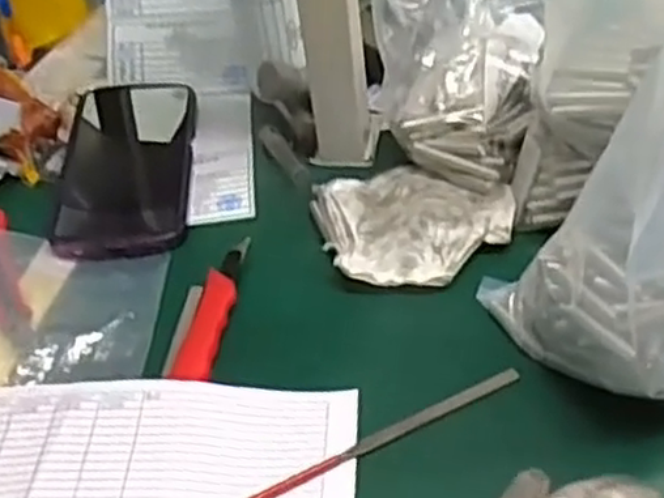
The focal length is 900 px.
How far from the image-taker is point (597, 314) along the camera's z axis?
1.279ft

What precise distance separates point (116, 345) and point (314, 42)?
0.209 metres

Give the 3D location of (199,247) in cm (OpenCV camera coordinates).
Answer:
(-7.8, 0.0, 55.1)

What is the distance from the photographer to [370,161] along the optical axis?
1.973ft

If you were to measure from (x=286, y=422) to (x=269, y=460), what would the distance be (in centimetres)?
2.2

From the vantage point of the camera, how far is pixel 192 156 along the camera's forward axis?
0.626 metres

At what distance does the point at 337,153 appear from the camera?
588 mm

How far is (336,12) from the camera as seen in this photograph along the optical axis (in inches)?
20.88

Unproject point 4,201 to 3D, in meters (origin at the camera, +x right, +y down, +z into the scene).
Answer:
(-0.213, -0.030, 0.621)

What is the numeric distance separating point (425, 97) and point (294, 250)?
12.6cm

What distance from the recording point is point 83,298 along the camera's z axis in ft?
1.698

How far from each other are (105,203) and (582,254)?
0.760 m

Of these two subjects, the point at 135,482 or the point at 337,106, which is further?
the point at 337,106

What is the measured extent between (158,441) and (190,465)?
2.0 cm

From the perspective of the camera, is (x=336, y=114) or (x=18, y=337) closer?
(x=18, y=337)

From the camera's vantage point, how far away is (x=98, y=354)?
0.486 m

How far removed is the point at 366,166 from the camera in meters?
0.597

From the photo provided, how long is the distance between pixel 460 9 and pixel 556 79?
13.6cm

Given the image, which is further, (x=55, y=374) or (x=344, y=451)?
(x=55, y=374)

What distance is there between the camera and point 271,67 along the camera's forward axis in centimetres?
62.5

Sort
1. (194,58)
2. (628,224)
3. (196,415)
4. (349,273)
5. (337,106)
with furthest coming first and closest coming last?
(194,58) > (337,106) > (349,273) > (196,415) > (628,224)

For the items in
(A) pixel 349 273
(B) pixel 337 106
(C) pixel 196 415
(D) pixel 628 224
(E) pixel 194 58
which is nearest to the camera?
(D) pixel 628 224

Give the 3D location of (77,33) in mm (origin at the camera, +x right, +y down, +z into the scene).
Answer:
(-213, -182, 801)
